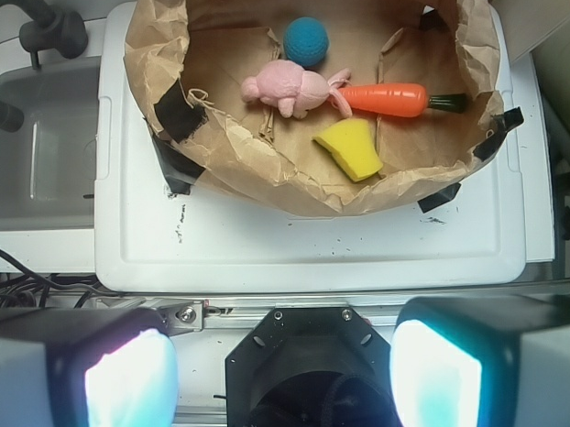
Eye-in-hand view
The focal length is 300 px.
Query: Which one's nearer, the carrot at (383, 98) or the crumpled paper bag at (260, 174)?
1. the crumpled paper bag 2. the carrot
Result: 1
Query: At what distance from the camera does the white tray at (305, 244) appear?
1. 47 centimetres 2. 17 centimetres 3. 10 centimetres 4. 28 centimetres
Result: 4
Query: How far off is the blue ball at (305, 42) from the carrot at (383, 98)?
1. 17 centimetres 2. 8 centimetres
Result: 2
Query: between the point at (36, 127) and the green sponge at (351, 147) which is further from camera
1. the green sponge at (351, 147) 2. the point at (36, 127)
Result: 2
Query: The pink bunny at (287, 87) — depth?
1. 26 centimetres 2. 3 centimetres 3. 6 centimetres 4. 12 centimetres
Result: 1
